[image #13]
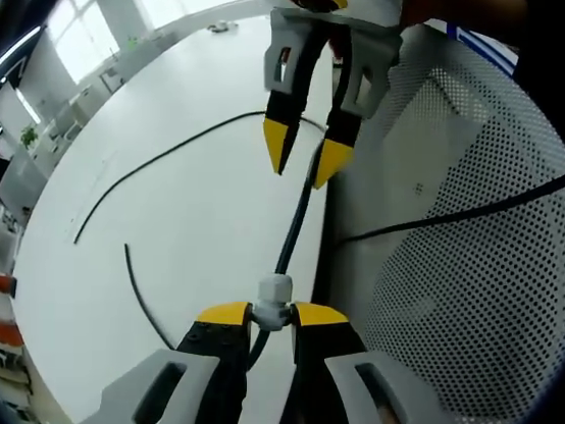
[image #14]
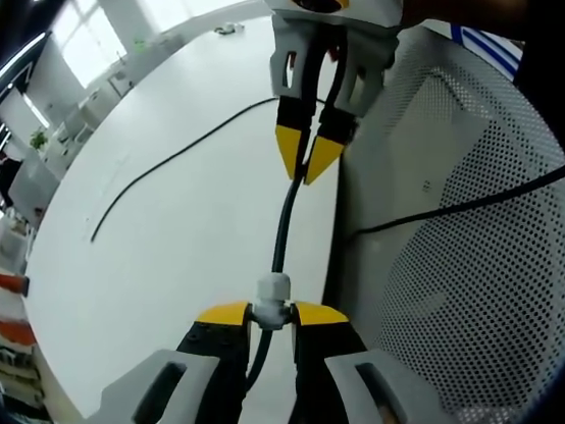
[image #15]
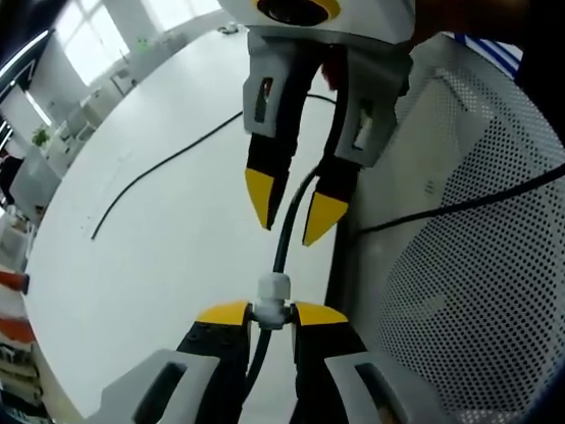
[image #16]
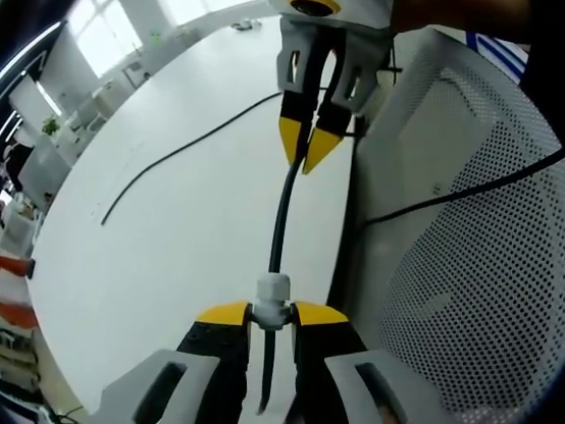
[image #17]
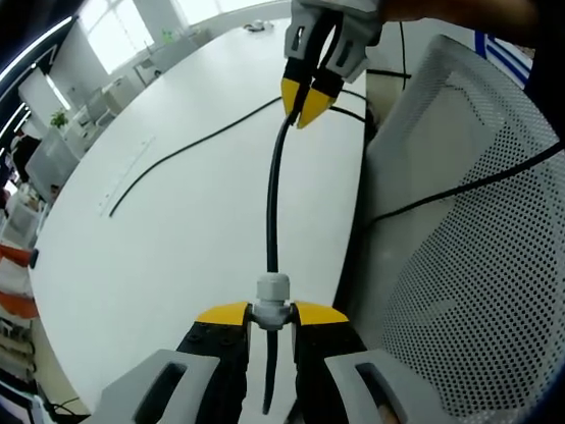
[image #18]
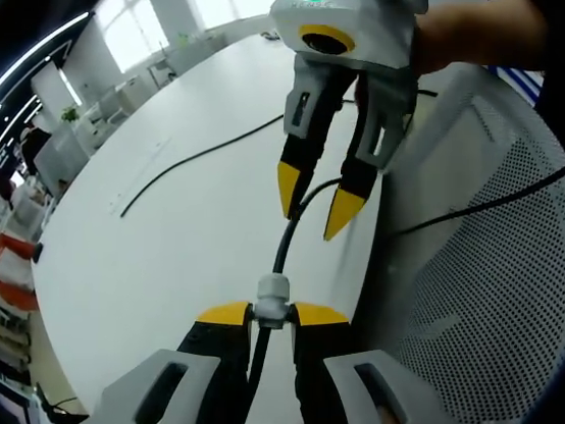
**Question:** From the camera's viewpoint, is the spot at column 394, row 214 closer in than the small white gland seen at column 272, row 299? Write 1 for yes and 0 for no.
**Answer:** 0

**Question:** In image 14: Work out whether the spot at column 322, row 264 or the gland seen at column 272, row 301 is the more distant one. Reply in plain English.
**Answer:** The spot at column 322, row 264, it's more distant.

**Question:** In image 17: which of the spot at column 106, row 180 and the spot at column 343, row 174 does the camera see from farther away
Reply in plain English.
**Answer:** The spot at column 106, row 180, by depth.

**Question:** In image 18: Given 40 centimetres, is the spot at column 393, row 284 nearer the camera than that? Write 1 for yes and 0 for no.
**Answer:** 1

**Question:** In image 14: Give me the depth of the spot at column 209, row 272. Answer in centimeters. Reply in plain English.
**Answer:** The camera is 28.1 centimetres from the spot at column 209, row 272.

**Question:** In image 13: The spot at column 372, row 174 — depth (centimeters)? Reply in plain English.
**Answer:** It's 21.8 centimetres away.

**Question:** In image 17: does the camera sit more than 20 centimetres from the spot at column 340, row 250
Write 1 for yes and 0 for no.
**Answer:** 1

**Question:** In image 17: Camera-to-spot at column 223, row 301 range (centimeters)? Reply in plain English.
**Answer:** Somewhere near 26.2 centimetres.

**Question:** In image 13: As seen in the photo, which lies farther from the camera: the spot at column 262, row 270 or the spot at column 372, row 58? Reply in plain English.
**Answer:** The spot at column 262, row 270 lies farther out.

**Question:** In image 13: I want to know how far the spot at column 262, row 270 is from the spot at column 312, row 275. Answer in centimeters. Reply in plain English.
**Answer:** Best guess: 6.0 centimetres.

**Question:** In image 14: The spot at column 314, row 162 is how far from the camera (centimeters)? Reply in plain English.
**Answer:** Somewhere near 15.5 centimetres.

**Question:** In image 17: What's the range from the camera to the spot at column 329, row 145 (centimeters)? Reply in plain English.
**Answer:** Approximately 36.6 centimetres.

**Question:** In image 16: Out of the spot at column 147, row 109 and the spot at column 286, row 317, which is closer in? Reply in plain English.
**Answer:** The spot at column 286, row 317 sits closer.

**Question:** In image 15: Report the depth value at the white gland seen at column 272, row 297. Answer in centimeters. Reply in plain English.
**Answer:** The white gland seen at column 272, row 297 sits about 11.3 centimetres away.

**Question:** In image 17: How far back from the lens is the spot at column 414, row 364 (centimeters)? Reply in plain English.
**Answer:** Roughly 11.1 centimetres from the viewpoint.

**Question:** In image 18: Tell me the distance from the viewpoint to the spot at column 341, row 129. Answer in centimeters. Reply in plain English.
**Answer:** Around 41.7 centimetres.

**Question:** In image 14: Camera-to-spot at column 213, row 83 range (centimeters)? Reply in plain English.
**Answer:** The depth is 58.9 centimetres.

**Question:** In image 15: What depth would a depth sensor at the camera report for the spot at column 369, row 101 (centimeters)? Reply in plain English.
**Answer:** The spot at column 369, row 101 sits about 8.6 centimetres away.

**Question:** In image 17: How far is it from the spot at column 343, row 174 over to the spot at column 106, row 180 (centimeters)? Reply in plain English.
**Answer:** 65.7 centimetres

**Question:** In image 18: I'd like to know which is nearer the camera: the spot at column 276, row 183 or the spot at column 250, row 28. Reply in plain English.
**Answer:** The spot at column 276, row 183, I think.

